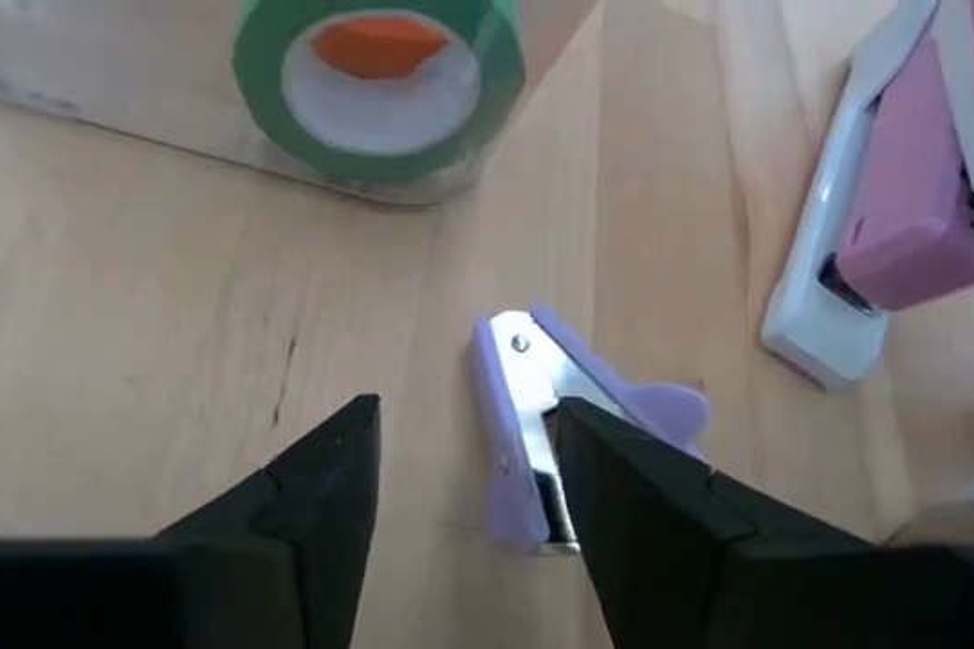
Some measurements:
Sweeping the purple staple remover away from the pink stapler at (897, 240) means moving it which way in the image, right or left? Left
Suppose the pink stapler gets bumped leftward in the photo. Does that move it toward the centre? Yes
